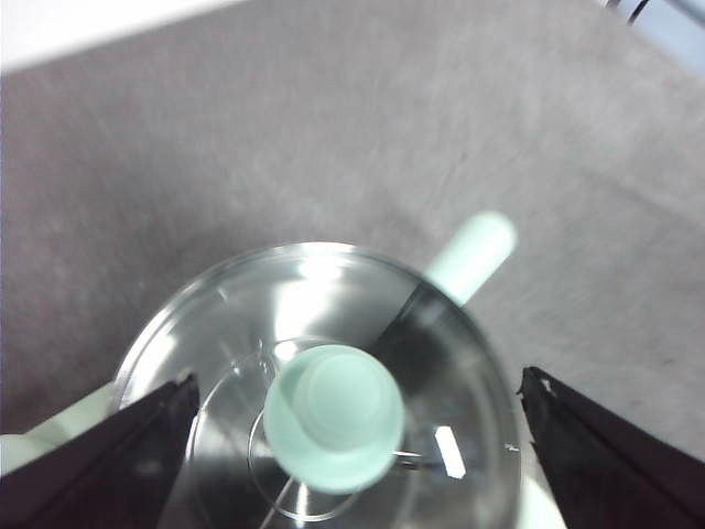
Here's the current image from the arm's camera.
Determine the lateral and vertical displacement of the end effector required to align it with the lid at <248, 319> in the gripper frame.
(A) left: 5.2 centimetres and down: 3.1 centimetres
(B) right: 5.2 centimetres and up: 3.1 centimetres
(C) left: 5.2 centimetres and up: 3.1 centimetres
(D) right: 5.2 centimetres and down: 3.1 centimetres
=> (A) left: 5.2 centimetres and down: 3.1 centimetres
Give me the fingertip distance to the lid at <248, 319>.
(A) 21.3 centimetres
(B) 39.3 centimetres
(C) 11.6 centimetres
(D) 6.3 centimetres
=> (C) 11.6 centimetres
